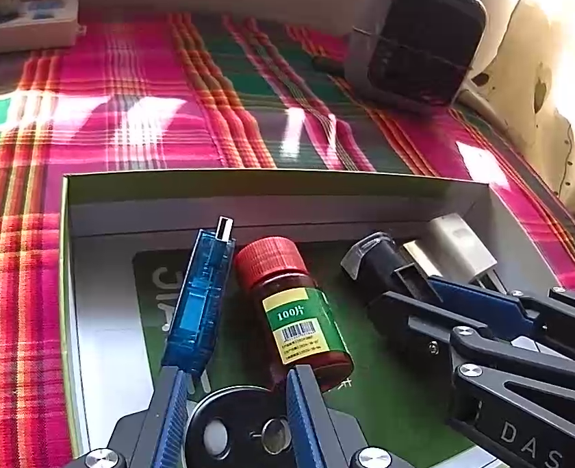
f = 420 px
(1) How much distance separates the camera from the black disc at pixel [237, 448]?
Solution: 10.6 centimeters
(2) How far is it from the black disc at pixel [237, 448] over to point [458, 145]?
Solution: 35.3 centimeters
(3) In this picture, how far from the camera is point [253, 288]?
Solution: 15.5 centimeters
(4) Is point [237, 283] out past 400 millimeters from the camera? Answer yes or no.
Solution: no
